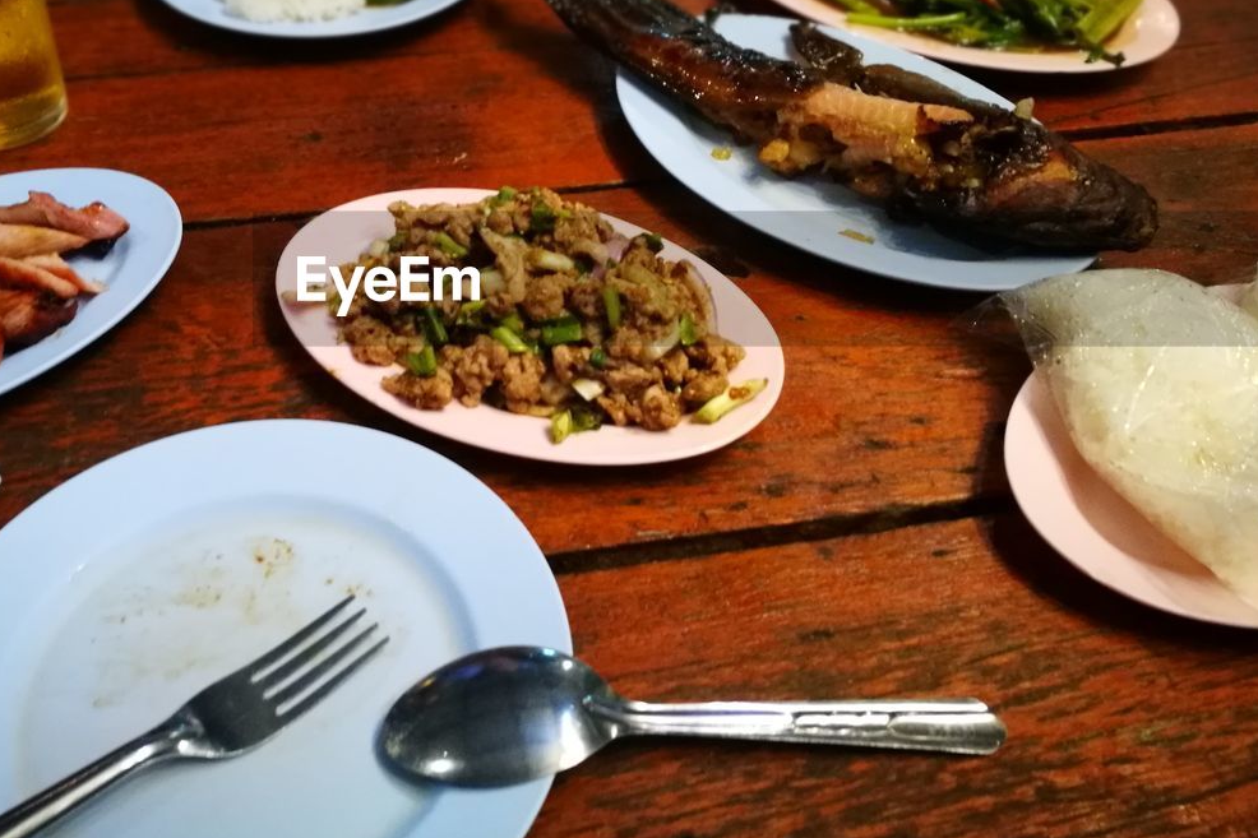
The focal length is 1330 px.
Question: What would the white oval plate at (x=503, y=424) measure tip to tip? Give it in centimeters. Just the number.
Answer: 18.8

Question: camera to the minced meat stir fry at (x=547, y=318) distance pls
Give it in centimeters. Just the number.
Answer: 51.0

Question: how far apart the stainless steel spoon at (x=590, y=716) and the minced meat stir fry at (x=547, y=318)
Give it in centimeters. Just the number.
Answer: 15.9

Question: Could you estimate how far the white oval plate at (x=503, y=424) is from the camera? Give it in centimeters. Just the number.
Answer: 48.2

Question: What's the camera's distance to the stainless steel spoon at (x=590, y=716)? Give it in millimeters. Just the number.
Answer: 404

